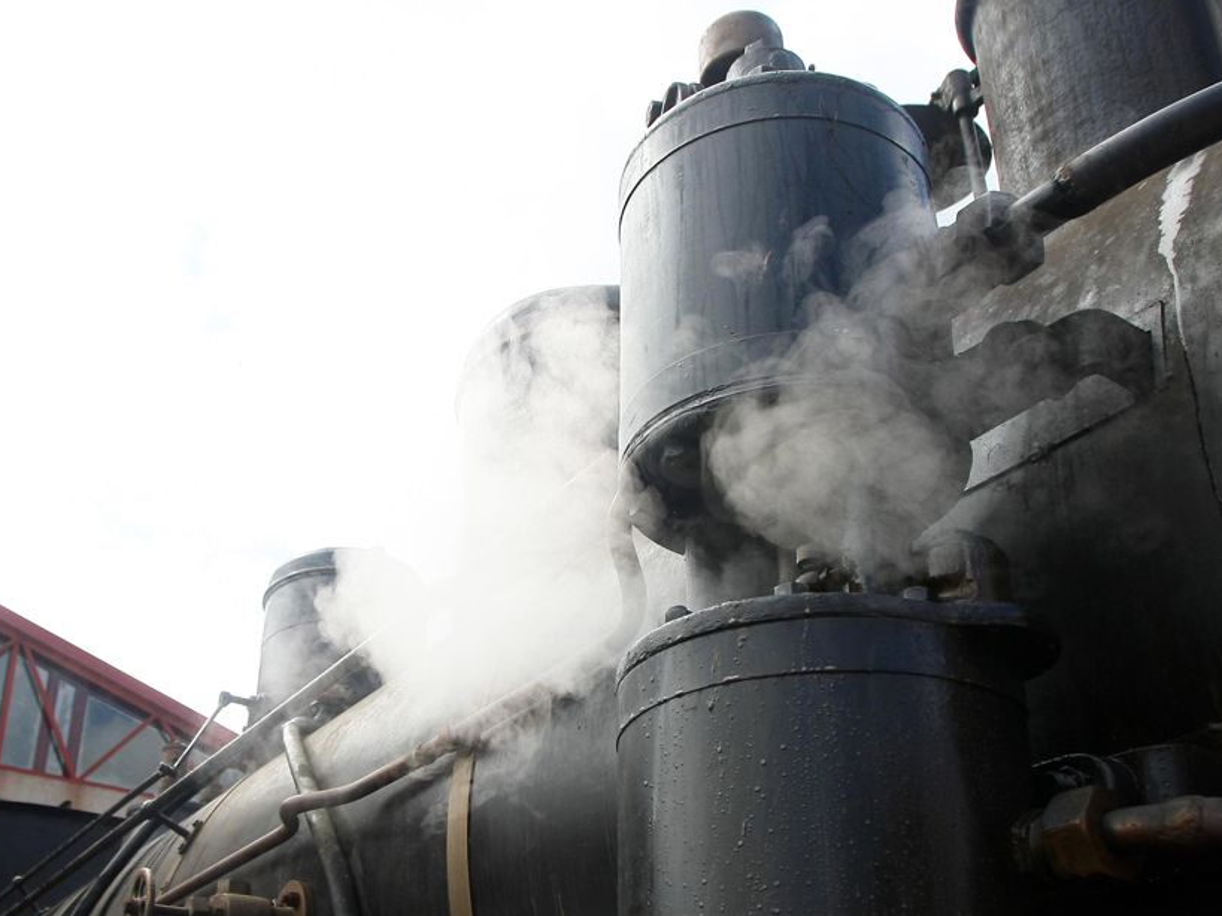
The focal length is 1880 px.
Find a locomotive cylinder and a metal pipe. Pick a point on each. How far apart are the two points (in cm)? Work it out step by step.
Locomotive cylinder: at (824, 803), depth ≈ 186.8 cm
Metal pipe: at (367, 783), depth ≈ 291.5 cm
Difference in the image plane ≈ 55.2 cm
Depth difference = 291.5 − 186.8 = 104.7 cm
Straight-line distance = √(difference in the image plane² + depth difference²) = √(55.2² + 104.7²) = 118.4 cm
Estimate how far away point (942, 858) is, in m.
1.85
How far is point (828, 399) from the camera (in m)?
2.14
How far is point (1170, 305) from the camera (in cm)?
207.5
